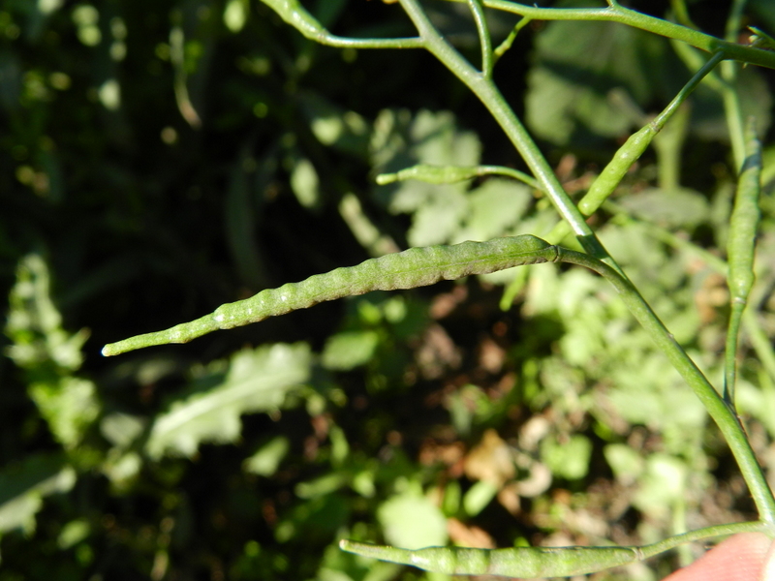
Measured from the camera, the spot at (312,289) is 9.4 centimetres away.
From the viewpoint of this photo, the green seed pod at pixel (358,285) is 9.4 centimetres away.
The camera sees the spot at (460,267) at a depth of 9.4 centimetres.
The spot at (479,253) has a depth from the camera of 9.5 centimetres.
